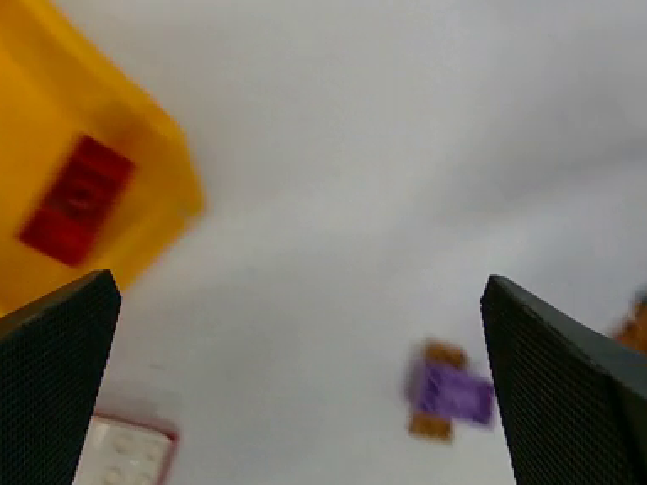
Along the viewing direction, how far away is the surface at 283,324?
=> 16.4 inches.
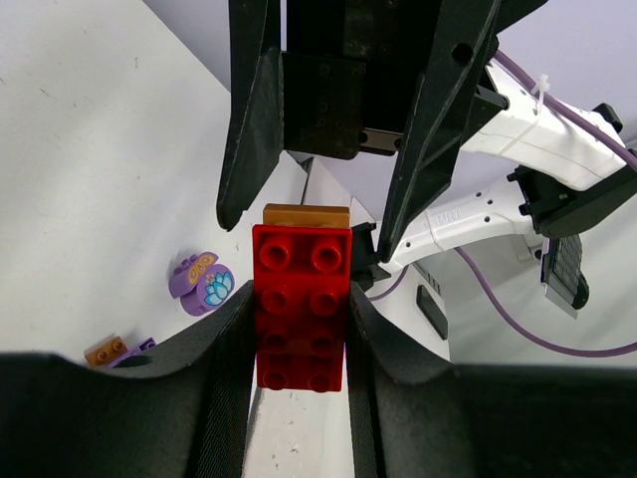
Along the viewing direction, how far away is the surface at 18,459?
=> 1.3 inches.
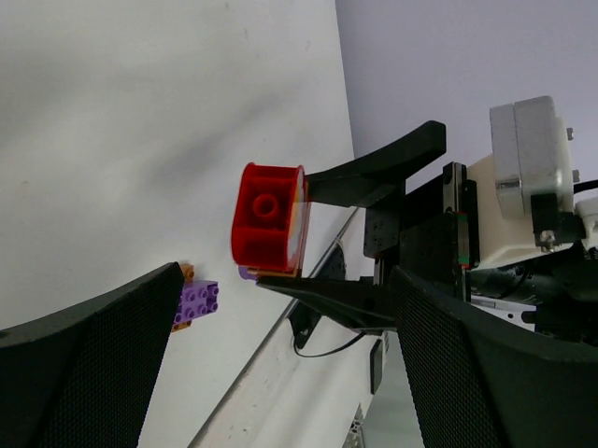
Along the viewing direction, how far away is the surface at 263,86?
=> 17.8 inches.
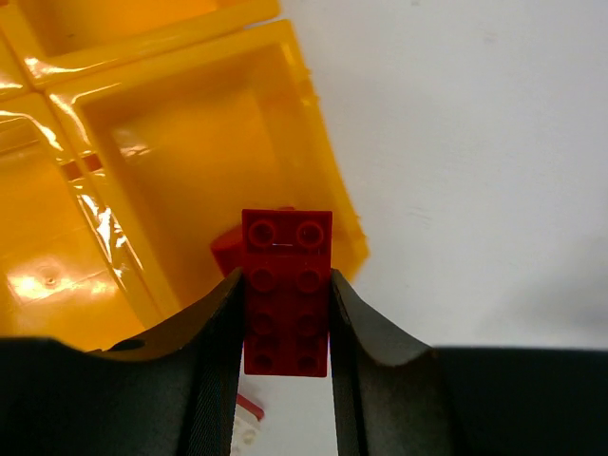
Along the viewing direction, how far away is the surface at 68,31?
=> 8.6 inches.
